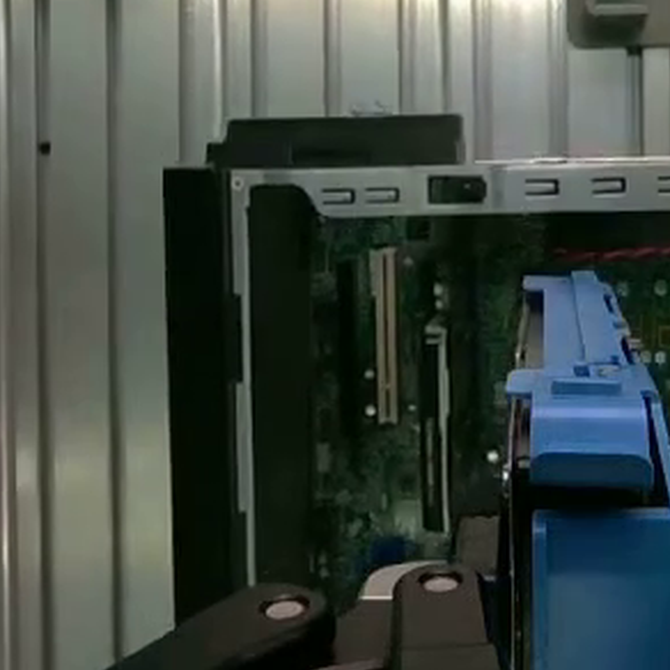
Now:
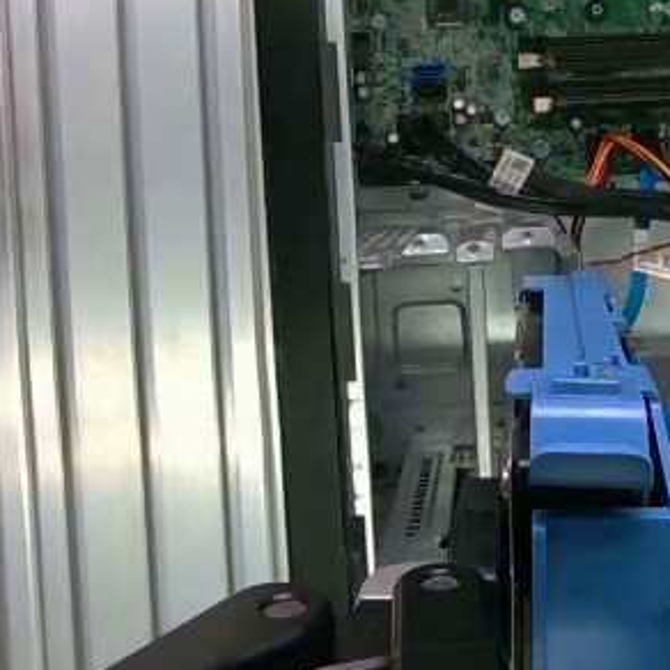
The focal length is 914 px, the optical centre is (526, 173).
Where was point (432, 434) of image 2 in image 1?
out of view
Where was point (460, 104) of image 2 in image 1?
hidden
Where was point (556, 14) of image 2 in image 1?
hidden
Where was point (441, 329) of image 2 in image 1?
out of view
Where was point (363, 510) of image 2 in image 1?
out of view
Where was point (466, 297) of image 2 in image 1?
out of view
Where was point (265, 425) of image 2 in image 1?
out of view
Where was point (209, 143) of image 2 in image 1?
hidden
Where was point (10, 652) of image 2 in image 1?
out of view
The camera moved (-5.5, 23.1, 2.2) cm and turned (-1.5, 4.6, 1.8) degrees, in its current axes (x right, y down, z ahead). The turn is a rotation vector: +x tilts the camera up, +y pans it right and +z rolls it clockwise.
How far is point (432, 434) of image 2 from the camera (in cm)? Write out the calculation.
Same point in image 1: out of view, so can't triangulate
Estimated depth ≈ 46.0 cm
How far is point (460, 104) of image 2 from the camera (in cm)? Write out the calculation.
Same point in image 1: hidden, so can't triangulate
Estimated depth ≈ 43.2 cm
